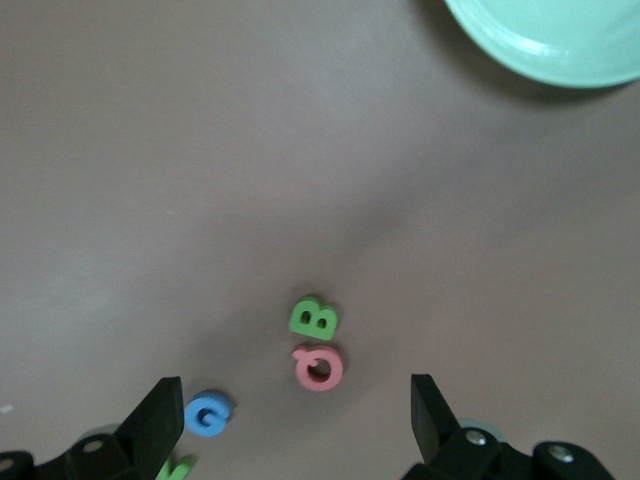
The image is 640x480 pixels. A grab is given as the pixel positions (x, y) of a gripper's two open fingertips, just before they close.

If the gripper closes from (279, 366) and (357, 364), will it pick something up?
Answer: Yes

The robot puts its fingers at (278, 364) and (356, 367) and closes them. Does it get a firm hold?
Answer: Yes

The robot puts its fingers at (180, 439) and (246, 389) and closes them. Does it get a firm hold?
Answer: Yes

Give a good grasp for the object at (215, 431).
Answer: [[176, 397], [242, 421]]

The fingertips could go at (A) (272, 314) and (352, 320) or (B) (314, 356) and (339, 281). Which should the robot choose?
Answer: A

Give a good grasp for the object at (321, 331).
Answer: [[277, 306], [349, 324]]

